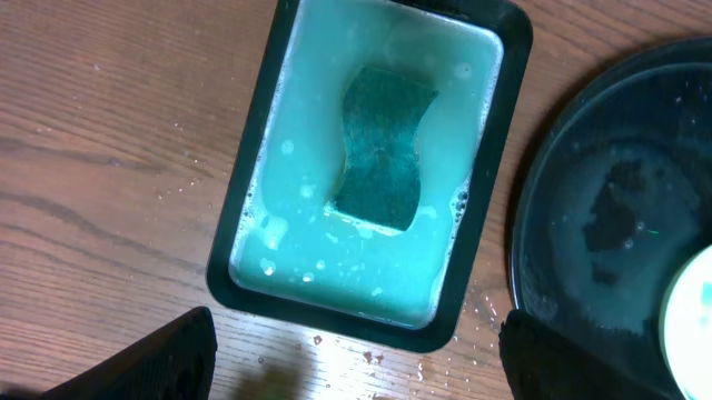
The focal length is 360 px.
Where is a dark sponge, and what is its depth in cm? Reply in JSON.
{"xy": [382, 149], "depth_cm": 29.1}
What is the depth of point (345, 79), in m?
0.288
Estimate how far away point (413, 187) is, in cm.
29.4
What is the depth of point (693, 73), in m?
0.303
